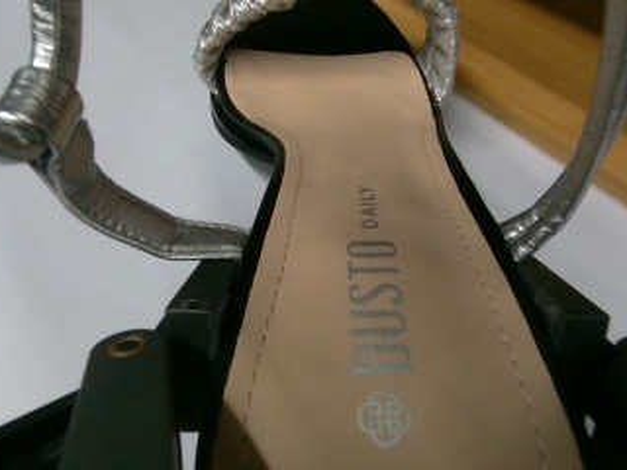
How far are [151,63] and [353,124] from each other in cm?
13.2

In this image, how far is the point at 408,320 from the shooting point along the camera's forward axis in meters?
0.073

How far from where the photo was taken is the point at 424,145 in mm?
127

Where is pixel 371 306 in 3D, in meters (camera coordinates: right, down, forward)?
(0.010, 0.013, 0.076)

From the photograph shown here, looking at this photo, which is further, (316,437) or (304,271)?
(304,271)

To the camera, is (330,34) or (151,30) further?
(151,30)

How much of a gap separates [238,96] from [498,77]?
113mm

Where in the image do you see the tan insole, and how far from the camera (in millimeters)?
(369, 265), 83 millimeters

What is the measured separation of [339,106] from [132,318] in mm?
105

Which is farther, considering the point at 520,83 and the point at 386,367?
the point at 520,83

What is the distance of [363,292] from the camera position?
7.8cm

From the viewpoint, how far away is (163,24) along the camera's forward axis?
0.766ft

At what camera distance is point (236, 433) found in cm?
6.0

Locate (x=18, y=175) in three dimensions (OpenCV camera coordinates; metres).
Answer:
(-0.129, -0.026, 0.188)

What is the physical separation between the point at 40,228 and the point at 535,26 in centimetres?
24.5

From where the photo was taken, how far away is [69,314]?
0.153m

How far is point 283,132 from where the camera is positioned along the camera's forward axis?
0.137 m

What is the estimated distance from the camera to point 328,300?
77mm
